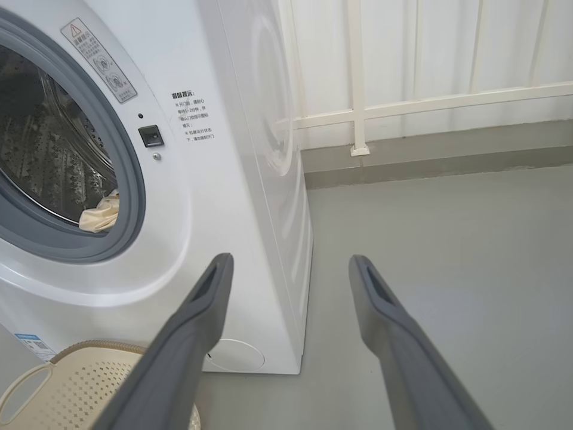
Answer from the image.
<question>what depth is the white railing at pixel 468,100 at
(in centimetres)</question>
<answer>95 cm</answer>
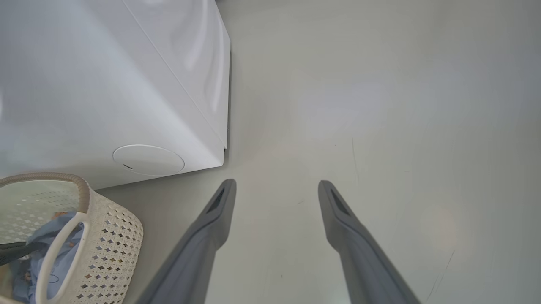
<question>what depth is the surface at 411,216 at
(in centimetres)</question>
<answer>29 cm</answer>
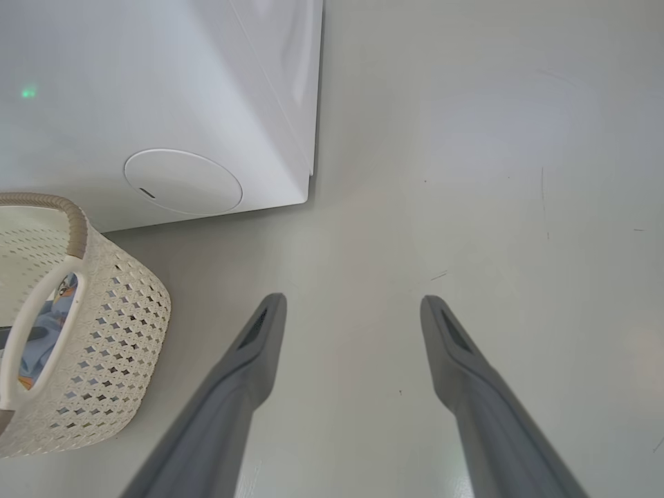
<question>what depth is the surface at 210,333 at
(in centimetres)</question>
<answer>35 cm</answer>
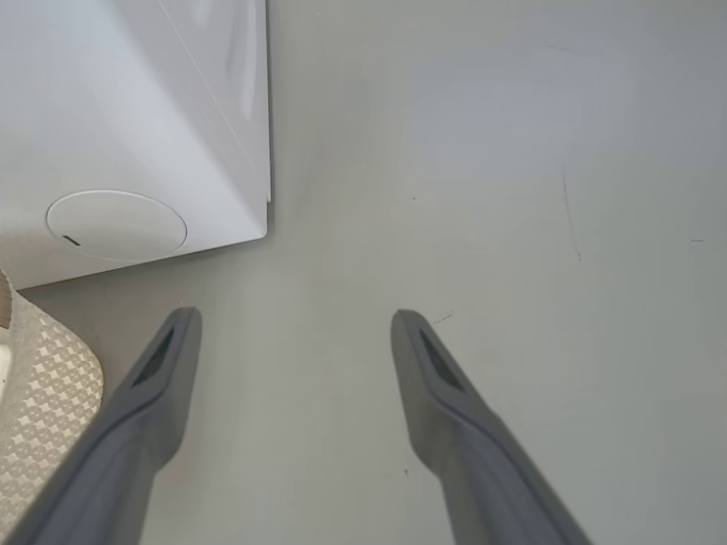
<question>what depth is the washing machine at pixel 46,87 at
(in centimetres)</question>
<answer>23 cm</answer>
